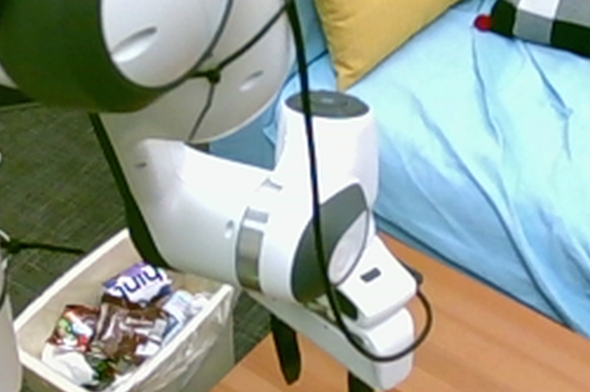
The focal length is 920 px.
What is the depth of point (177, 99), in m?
0.499
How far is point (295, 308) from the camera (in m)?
0.891
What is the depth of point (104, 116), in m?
0.599
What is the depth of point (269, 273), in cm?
69.4
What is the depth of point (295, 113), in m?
0.726
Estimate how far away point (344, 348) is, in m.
0.854
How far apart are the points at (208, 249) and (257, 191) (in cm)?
5.9
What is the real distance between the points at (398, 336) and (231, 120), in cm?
34.3
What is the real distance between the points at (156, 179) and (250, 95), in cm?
18.4
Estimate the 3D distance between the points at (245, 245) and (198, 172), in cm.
7.3
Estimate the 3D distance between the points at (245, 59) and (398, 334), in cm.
38.2
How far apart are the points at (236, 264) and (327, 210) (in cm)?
8.2
